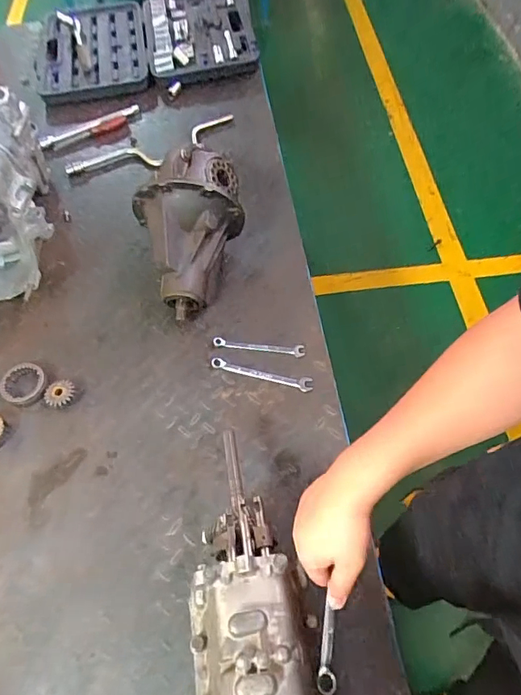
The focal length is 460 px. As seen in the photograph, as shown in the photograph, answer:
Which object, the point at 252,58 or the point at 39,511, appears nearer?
the point at 39,511

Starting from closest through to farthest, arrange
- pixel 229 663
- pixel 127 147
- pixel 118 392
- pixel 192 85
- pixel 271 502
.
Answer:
pixel 229 663 < pixel 271 502 < pixel 118 392 < pixel 127 147 < pixel 192 85

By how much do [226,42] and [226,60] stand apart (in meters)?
0.048

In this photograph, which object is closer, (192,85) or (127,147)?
(127,147)

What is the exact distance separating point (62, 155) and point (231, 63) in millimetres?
521

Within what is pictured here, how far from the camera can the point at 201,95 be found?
3.908ft

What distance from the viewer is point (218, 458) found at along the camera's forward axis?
706 millimetres

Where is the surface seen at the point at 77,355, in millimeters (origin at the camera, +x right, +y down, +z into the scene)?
(-310, 13, 787)

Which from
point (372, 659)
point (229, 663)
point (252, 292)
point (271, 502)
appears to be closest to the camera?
point (229, 663)

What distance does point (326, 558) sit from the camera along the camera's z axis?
442mm

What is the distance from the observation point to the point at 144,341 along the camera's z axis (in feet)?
2.639

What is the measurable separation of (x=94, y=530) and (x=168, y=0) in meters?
1.378

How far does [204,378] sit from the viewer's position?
77.6 cm

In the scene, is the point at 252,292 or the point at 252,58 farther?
the point at 252,58

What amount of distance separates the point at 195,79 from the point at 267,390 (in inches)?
36.00

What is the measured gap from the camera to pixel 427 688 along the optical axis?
105.8 cm

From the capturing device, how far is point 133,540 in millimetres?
654

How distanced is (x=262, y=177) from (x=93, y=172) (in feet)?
1.294

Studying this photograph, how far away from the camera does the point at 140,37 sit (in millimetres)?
1269

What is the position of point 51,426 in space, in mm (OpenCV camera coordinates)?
(-334, 126, 741)

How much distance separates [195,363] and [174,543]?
284 millimetres

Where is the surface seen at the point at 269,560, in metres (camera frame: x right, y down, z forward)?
(0.009, 0.216, 0.469)

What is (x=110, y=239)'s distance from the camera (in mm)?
929
